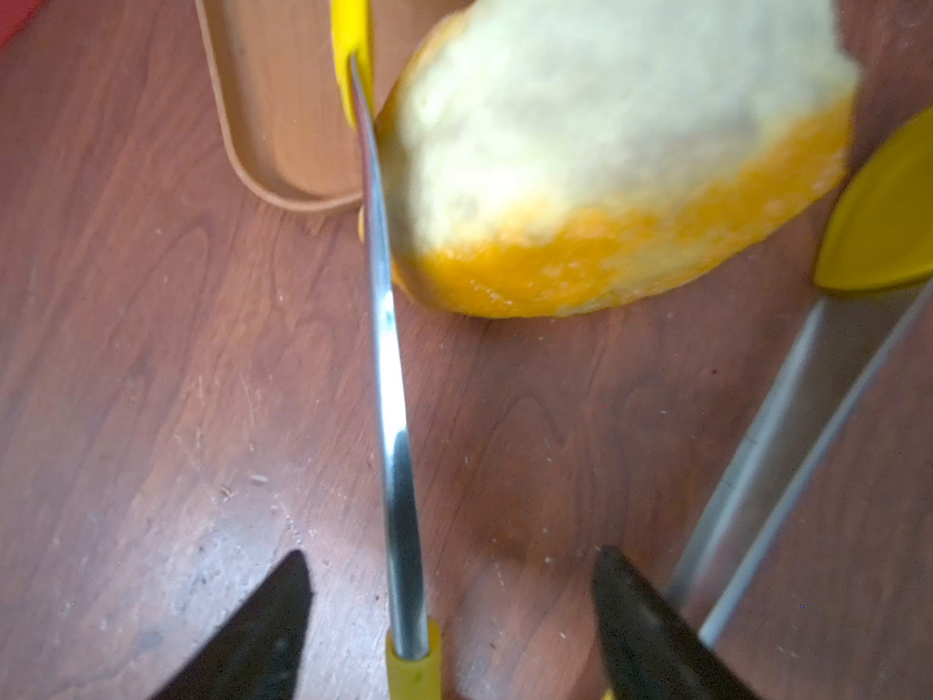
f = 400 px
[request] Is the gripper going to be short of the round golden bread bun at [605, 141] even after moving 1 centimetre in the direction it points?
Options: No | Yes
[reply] Yes
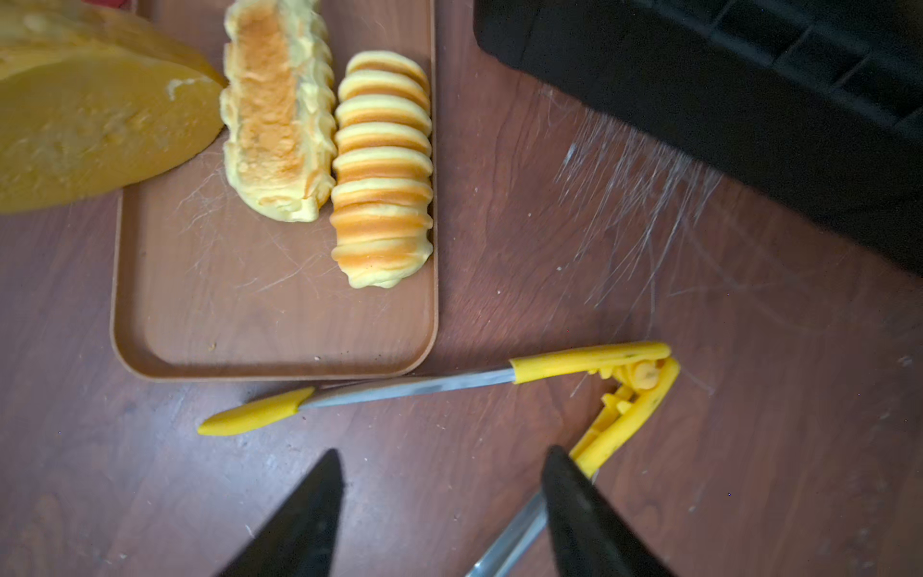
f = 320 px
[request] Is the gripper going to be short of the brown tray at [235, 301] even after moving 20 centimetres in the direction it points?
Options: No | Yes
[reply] No
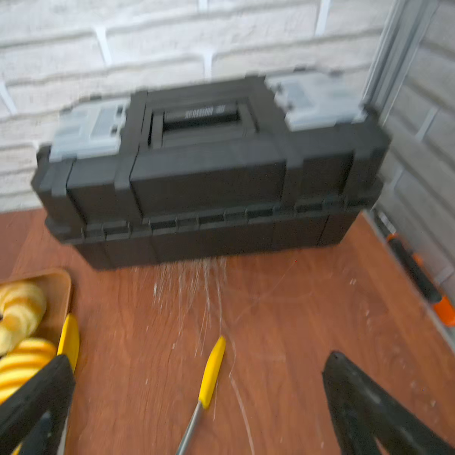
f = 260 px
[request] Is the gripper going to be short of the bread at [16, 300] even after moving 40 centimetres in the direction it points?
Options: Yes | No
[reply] No
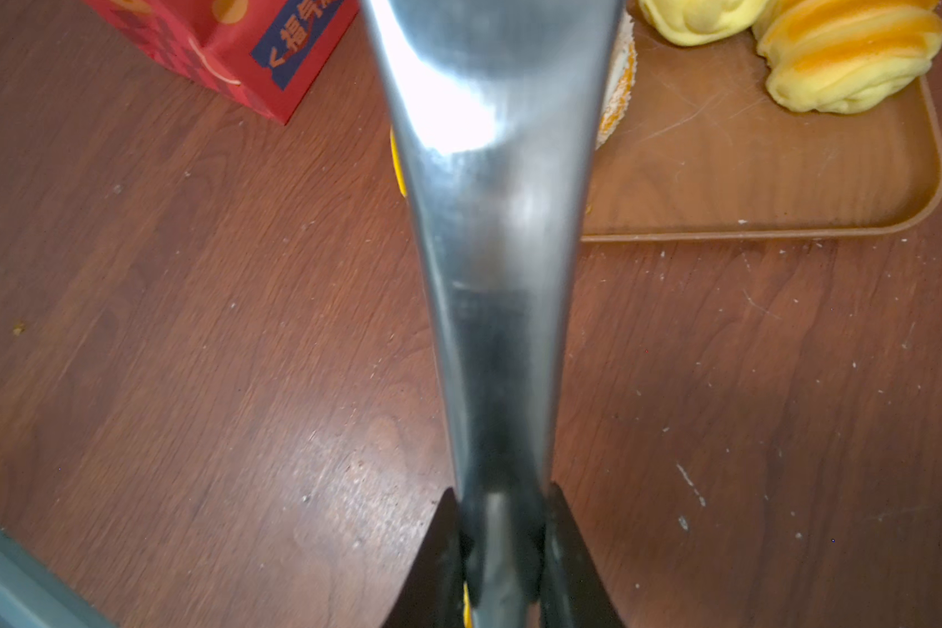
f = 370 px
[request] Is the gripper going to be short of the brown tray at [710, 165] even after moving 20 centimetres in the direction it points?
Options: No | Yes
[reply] No
